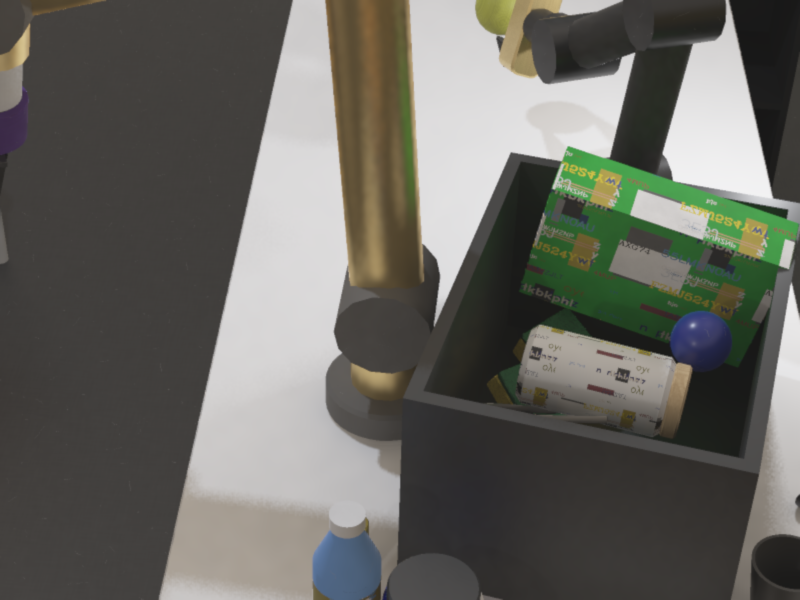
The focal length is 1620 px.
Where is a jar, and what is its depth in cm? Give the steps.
Location: (603, 381)
Opposite edges: (521, 362), (683, 402)
Size in the image = √((683 - 521)² + (402 - 362)²) = 167 px
True size ≈ 15.0 cm
Distance = focal length × true size / size in the image = 1620 × 15.0 / 167 = 145.5 cm
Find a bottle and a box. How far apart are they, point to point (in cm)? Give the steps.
Bottle: pixel (346, 558), depth ≈ 132.0 cm
Box: pixel (654, 251), depth ≈ 156.4 cm
Gap across the image ≈ 38.7 cm
Depth gap = 156.4 - 132.0 = 24.4 cm
Straight-line distance = √(gap across the image² + depth gap²) = √(38.7² + 24.4²) = 45.7 cm
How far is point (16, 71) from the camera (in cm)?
146.8
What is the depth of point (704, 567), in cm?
138.9
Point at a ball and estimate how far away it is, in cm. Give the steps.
Location: (701, 341)
Opposite edges: (670, 341), (731, 341)
Size in the image = 731 - 670 = 61 px
True size ≈ 5.5 cm
Distance = focal length × true size / size in the image = 1620 × 5.5 / 61 = 146.1 cm
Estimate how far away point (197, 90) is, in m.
3.501
